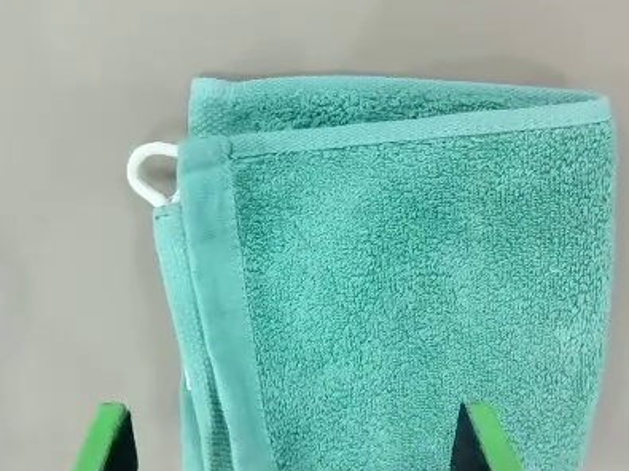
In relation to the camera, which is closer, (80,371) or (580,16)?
(580,16)

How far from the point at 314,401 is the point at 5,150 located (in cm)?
17.2

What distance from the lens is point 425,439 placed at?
22.3 cm

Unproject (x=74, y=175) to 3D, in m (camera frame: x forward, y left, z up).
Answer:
(0.231, 0.102, 0.026)

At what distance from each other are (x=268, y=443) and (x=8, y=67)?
194 millimetres

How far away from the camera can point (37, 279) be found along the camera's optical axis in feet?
0.803

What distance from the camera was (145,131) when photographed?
0.225m

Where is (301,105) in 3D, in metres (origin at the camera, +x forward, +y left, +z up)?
(0.208, 0.004, 0.047)

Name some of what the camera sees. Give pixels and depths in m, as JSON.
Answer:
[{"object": "towel", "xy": [392, 306], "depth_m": 0.214}]

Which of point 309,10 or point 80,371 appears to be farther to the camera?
point 80,371

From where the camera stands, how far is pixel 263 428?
217 mm

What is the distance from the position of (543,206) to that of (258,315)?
0.369 ft

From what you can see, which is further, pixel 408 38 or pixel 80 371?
pixel 80 371

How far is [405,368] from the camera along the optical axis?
0.219 meters

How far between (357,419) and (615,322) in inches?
4.71

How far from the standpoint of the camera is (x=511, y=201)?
202mm

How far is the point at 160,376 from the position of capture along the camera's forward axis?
251 millimetres

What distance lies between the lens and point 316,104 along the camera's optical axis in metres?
0.208
